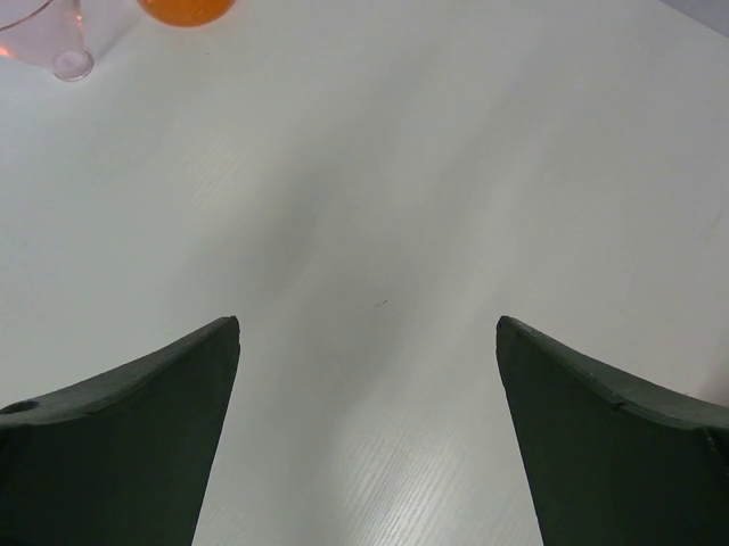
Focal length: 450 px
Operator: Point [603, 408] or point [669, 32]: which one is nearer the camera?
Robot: Going with point [603, 408].
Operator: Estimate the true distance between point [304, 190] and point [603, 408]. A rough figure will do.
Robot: Close to 30cm.
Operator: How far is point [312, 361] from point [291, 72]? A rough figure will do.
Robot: Approximately 24cm.
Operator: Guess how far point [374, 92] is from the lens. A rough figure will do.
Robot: 37cm.
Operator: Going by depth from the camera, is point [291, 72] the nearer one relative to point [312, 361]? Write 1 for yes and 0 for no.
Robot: 0
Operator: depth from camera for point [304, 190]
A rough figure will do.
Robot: Approximately 35cm.
